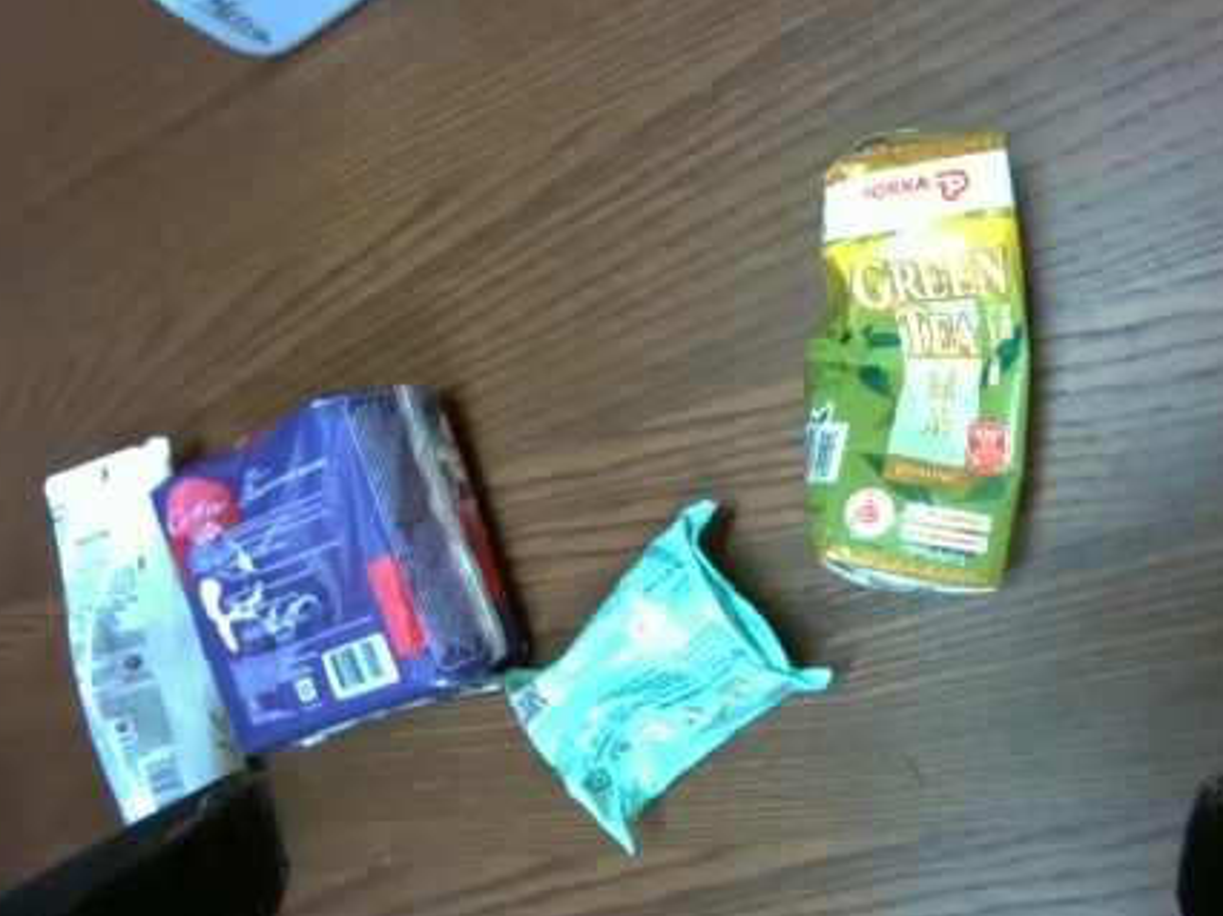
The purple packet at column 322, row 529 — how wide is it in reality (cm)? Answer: about 12.7 cm
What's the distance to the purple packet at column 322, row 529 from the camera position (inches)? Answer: about 13.6 in
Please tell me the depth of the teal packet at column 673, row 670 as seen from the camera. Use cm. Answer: about 32.3 cm
